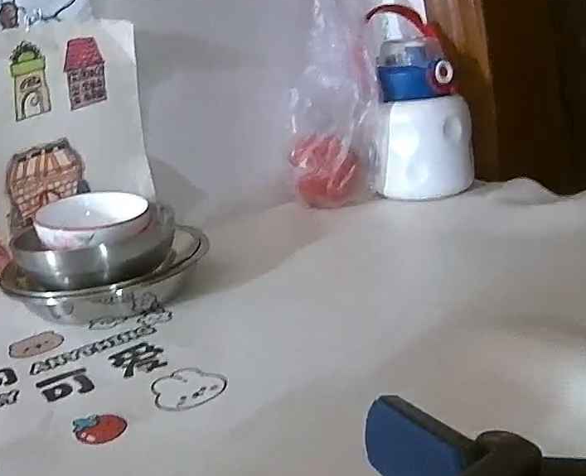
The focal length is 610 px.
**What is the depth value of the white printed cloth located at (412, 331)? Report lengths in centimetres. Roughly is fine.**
36 centimetres.

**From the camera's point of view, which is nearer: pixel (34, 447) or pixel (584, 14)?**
Pixel (34, 447).

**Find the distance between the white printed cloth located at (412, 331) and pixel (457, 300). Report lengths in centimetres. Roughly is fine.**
5 centimetres.

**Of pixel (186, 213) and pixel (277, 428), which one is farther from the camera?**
Pixel (186, 213).

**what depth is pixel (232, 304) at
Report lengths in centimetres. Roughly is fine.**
43 centimetres.

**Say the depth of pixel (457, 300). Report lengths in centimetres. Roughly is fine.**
39 centimetres.

